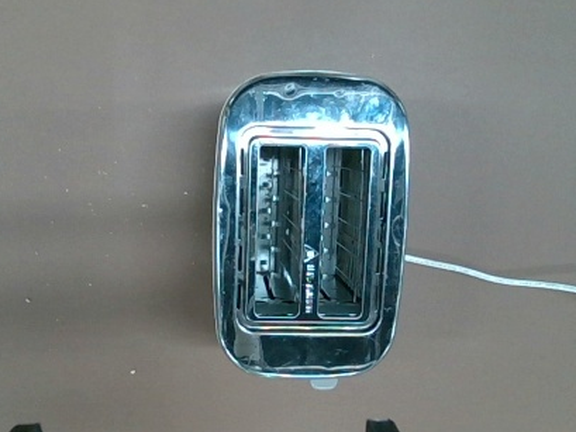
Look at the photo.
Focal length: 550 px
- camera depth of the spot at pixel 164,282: 61.0 cm
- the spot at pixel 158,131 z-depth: 58.8 cm
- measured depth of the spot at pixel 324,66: 60.0 cm
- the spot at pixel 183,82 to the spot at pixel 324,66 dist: 15.3 cm
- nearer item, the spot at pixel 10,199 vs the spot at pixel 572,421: the spot at pixel 10,199
